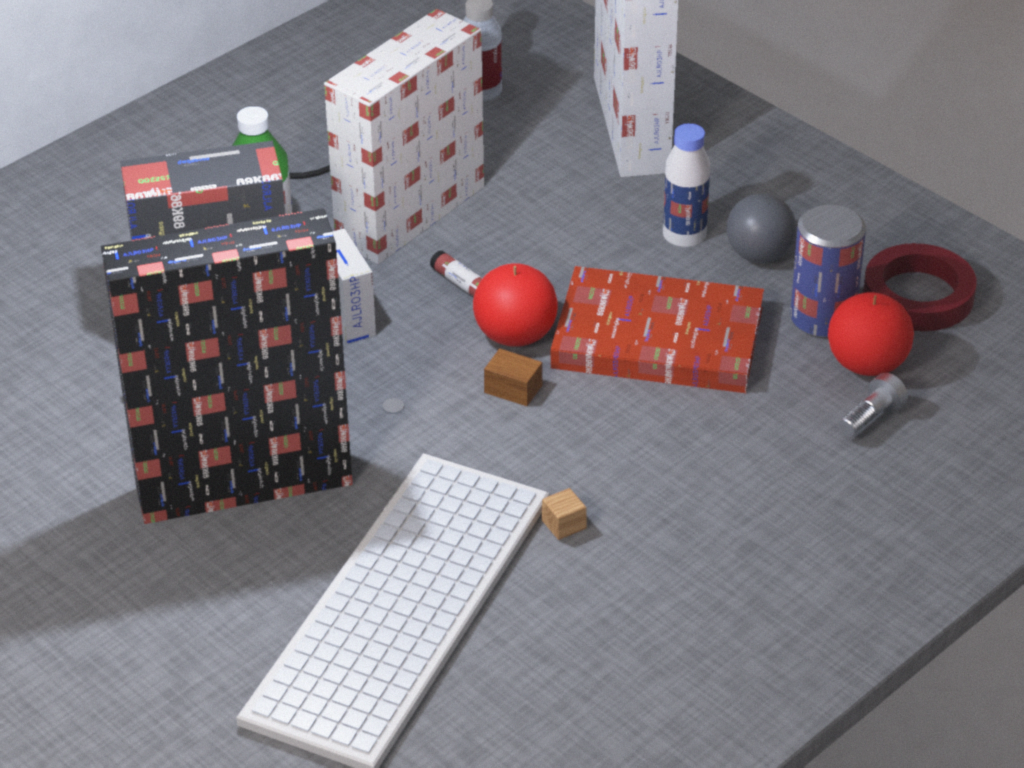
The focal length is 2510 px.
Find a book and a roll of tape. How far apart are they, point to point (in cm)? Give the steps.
Book: at (658, 329), depth ≈ 247.9 cm
Roll of tape: at (931, 265), depth ≈ 257.2 cm
Offset across the image ≈ 29.3 cm
Depth offset = 257.2 - 247.9 = 9.3 cm
Total distance = √(offset across the image² + depth offset²) = √(29.3² + 9.3²) = 30.7 cm
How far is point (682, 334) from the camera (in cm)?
247.3
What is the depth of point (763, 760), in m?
2.10
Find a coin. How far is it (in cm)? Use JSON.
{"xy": [393, 406], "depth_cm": 243.1}
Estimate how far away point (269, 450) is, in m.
2.30
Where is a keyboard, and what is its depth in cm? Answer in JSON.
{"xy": [394, 614], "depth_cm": 220.5}
